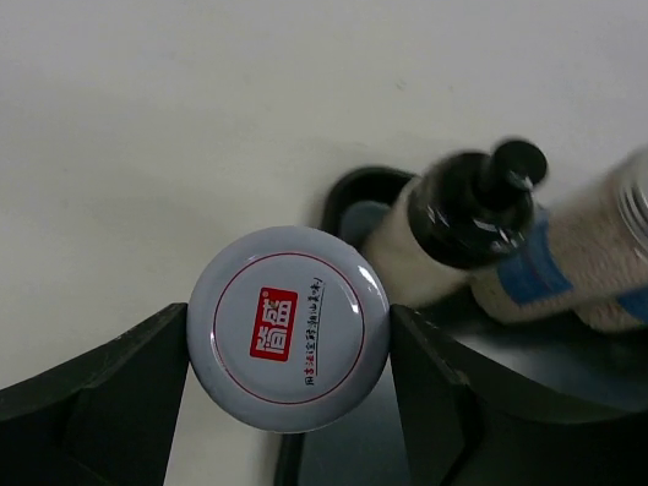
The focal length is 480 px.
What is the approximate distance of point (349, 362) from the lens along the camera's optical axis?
0.132 meters

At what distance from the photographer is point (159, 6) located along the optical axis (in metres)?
0.370

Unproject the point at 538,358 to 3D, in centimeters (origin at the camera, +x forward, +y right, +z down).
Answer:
(33.1, 14.8, 8.0)

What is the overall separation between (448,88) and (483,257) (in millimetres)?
216

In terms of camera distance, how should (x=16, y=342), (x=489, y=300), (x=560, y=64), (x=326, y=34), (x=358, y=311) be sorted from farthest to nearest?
1. (x=560, y=64)
2. (x=326, y=34)
3. (x=489, y=300)
4. (x=16, y=342)
5. (x=358, y=311)

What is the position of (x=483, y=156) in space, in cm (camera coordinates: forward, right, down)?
(23.7, 7.7, -4.2)

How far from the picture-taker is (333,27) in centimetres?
39.7

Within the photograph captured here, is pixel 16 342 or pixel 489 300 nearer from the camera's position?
pixel 16 342

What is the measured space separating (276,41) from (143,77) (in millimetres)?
107

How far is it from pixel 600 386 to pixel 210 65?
364 millimetres

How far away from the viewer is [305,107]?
1.195ft

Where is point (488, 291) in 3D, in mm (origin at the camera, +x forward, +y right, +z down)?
(320, 109, 33)

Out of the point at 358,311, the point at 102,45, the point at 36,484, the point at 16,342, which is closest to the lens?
the point at 36,484

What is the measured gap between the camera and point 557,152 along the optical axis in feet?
1.305

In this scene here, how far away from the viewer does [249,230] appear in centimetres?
32.1

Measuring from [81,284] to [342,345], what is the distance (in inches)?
8.58

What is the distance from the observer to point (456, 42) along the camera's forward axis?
418 millimetres

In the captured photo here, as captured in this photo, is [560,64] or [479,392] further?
[560,64]

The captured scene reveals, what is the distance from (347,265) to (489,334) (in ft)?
0.738

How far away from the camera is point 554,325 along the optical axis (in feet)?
1.122

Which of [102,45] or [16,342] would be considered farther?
[102,45]

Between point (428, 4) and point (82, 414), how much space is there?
44.4 centimetres

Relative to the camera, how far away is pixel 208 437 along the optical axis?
0.891 feet
